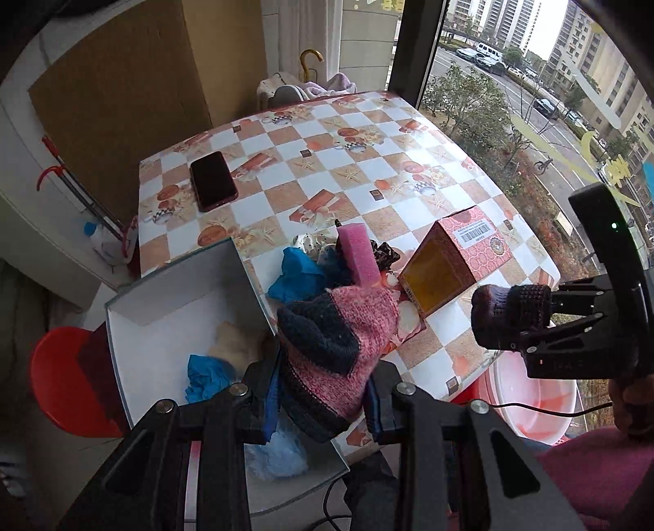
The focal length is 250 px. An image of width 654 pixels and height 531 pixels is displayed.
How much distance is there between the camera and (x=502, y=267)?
0.393m

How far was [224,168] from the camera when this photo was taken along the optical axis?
451 millimetres

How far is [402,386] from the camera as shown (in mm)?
78

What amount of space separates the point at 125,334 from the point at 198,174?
346 mm

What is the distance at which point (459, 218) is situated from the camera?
0.242m

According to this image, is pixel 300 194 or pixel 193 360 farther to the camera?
pixel 300 194

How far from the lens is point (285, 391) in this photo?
0.289ft

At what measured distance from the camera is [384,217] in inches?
16.64

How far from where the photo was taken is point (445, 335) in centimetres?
33.6

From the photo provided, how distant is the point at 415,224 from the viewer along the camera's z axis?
0.420 meters

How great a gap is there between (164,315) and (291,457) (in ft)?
0.901

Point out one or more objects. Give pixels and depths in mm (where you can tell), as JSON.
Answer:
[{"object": "blue cloth", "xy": [209, 376], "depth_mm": 250}, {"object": "white open box", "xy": [172, 298], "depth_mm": 316}, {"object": "red stool", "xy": [61, 376]}]

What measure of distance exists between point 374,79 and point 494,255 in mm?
3928

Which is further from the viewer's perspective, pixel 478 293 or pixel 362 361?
pixel 478 293

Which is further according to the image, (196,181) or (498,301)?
(196,181)

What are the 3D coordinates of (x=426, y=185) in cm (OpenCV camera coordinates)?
(21.9, -19.4, 46.4)

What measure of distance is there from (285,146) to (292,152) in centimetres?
2.8

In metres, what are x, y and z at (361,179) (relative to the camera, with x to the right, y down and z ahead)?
(0.080, -0.195, 0.460)
